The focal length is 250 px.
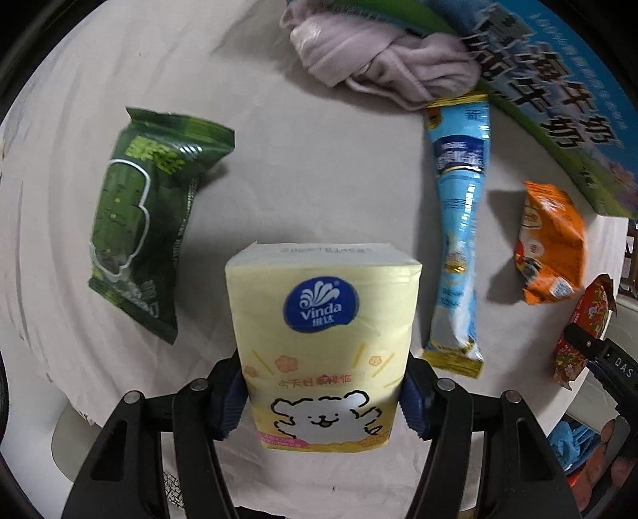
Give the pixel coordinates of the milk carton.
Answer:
(558,100)

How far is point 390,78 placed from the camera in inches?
3.46

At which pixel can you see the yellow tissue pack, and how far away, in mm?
(323, 335), 73 mm

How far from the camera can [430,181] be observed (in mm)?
109

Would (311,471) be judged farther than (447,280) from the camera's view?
Yes

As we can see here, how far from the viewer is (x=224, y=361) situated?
0.284ft

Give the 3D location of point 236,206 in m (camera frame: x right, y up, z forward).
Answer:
(-0.040, 0.031, 0.108)

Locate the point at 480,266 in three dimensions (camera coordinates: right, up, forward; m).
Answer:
(0.088, 0.003, 0.115)

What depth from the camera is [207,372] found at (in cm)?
12.1

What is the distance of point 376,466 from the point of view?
0.14m

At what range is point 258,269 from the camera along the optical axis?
6.9 centimetres

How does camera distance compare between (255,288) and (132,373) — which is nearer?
(255,288)

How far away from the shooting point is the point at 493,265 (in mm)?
116

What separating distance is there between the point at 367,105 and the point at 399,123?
0.062 feet

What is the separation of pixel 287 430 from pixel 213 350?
0.06m

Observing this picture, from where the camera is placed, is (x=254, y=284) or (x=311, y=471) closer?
(x=254, y=284)

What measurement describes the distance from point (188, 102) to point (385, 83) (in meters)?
0.11

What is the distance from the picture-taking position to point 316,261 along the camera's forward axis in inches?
2.85

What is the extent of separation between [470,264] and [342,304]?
8.3cm
